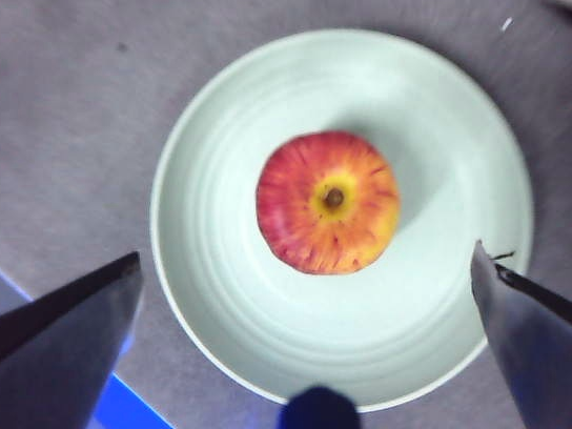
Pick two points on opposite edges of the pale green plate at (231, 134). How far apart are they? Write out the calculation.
True size ≈ 20.3 cm
Opposite edges: (247, 388), (430, 50)
Apparent size = sqrt((430 - 247)^2 + (388 - 50)^2) = 384 px
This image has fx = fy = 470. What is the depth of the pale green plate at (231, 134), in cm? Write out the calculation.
Depth = focal length * true size / apparent size = 470 * 20.3 / 384 = 24.8 cm
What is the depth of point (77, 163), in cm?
28.6
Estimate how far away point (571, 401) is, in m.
0.082
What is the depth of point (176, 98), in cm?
28.3
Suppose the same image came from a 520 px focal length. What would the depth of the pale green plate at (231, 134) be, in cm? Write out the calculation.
Depth = focal length * true size / apparent size = 520 * 20.3 / 384 = 27.5 cm
